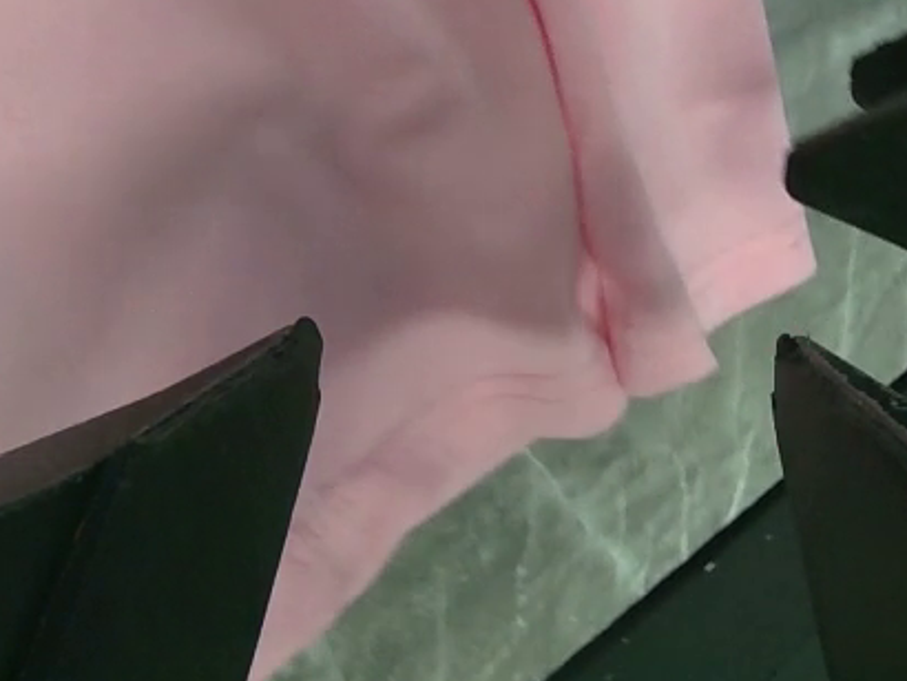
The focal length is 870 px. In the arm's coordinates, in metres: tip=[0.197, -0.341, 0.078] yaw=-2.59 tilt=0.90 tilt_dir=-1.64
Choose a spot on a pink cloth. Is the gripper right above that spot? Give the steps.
Pink cloth: pixel (343, 18)
Going straight down, the gripper lands at: (390, 278)
Offset right in the image ~ -0.009 m
Offset up in the image ~ 0.057 m
Image right, in the arm's axes = (cos(yaw), sin(yaw)) = (cos(-2.59), sin(-2.59)) = (-0.852, -0.524)
Image up, in the arm's axes = (-sin(yaw), cos(yaw)) = (0.524, -0.852)
Move = offset right * image right + offset up * image up = -0.009 * (-0.852, -0.524) + 0.057 * (0.524, -0.852) = (0.038, -0.044) m
Target = tip + move = (0.197, -0.341) + (0.038, -0.044) = (0.235, -0.385) m
Distance to move = sqrt(0.038**2 + (-0.044)**2) = 0.058 m
Lined up (within 0.02 m)? 0.058 >= 0.02, so no
